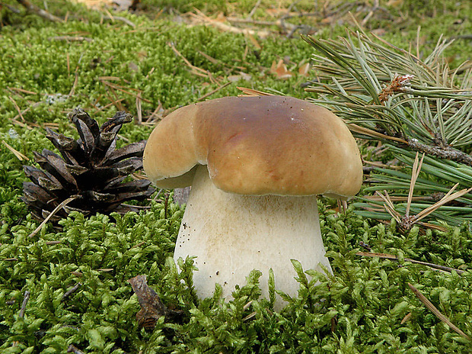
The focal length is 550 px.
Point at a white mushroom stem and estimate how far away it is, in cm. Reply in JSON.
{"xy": [247, 237], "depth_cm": 21.0}
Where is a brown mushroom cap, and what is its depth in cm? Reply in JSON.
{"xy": [256, 148], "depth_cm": 18.7}
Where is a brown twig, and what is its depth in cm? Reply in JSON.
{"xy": [409, 260], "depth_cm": 23.2}
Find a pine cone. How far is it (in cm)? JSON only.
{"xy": [86, 171], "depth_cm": 25.6}
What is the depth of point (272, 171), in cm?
18.6
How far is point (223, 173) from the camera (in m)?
0.190
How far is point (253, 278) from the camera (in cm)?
20.2
